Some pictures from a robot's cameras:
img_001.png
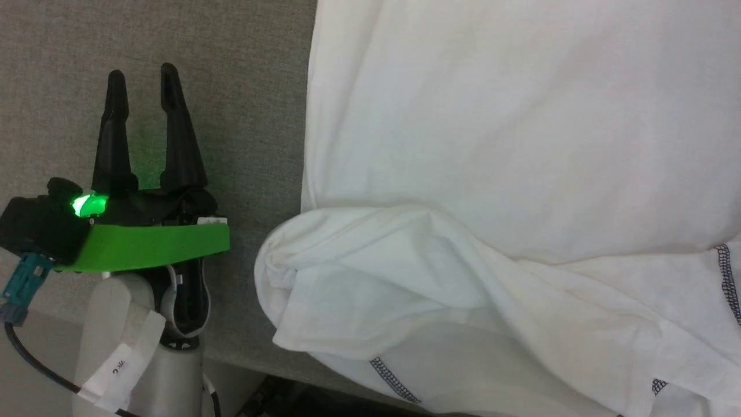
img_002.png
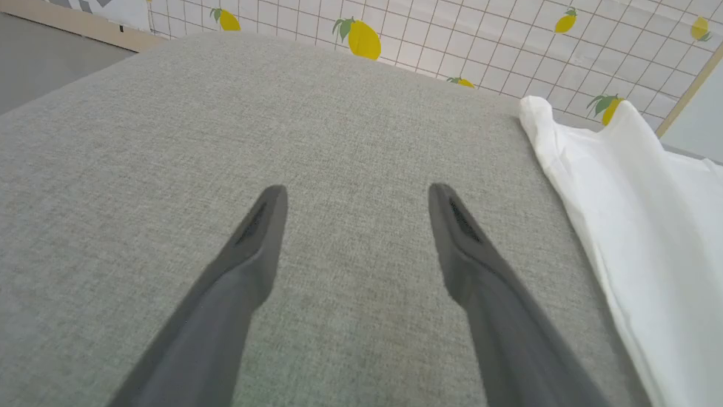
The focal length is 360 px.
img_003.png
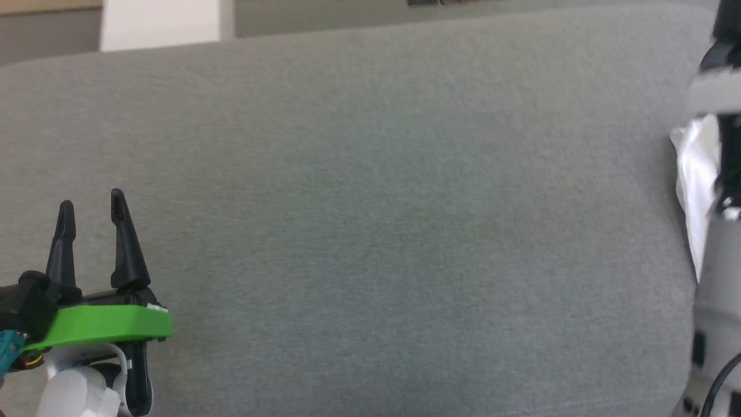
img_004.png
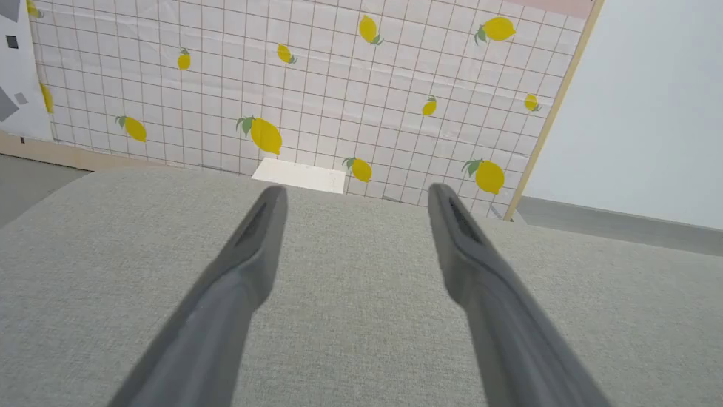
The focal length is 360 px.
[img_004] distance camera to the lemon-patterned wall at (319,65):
83.0 cm.
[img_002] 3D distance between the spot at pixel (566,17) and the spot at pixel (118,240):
84.9 cm.
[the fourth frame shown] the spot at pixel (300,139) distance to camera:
93.1 cm.
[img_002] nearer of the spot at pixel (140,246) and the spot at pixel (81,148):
The spot at pixel (140,246).
